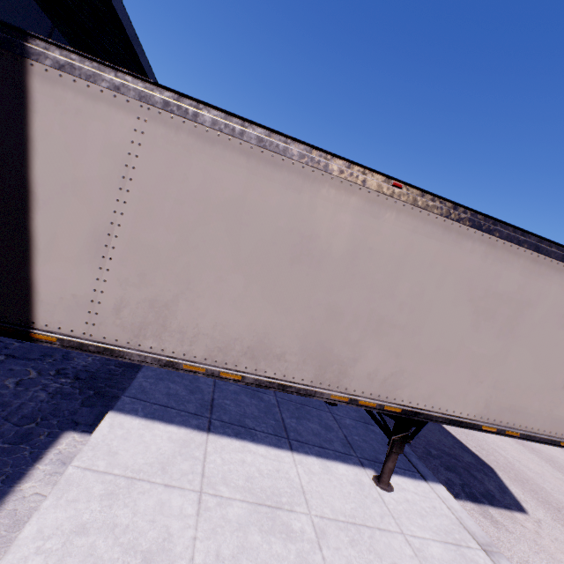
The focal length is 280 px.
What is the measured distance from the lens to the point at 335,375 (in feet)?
11.7

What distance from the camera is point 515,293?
389 cm

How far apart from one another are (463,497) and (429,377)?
3333mm

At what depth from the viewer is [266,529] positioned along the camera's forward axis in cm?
275

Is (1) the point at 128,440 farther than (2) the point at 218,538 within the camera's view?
Yes

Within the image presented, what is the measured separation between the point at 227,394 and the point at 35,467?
2568 millimetres

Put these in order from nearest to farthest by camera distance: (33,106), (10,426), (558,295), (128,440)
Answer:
(33,106) → (128,440) → (10,426) → (558,295)

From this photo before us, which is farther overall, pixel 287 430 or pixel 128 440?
pixel 287 430

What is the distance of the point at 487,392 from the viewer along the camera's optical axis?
4012 mm

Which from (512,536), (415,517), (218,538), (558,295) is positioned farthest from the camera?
(512,536)

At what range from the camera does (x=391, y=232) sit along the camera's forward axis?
3453 millimetres

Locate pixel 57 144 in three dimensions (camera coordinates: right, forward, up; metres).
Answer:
(-2.17, 2.72, 1.32)

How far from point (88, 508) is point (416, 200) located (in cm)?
446

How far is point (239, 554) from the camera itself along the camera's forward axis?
2422 millimetres

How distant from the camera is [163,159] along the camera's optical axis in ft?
9.53

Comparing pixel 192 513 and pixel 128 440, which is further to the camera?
pixel 128 440

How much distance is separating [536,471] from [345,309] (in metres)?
9.43

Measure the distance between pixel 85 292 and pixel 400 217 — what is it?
3637 millimetres

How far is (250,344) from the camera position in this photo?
3.31 m

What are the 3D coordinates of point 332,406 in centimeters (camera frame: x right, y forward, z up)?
(111, 620, -274)

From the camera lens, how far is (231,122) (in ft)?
9.88

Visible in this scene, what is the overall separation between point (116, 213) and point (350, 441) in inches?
199

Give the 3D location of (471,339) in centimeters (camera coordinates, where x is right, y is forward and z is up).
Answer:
(260, 386, -79)
